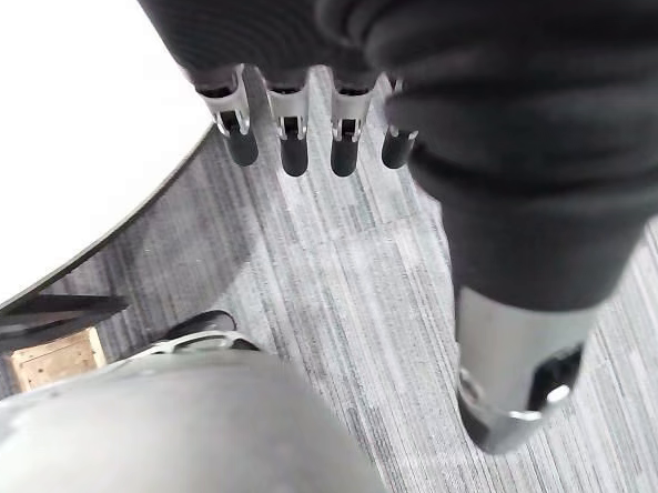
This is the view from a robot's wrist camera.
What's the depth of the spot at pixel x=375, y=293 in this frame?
roughly 67.8 centimeters
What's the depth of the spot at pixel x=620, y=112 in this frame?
roughly 4.7 centimeters
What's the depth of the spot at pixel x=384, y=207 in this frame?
roughly 68.8 centimeters
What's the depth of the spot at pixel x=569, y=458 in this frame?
roughly 69.9 centimeters
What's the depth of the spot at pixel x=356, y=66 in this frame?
roughly 8.9 centimeters
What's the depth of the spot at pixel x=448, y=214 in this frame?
roughly 6.9 centimeters
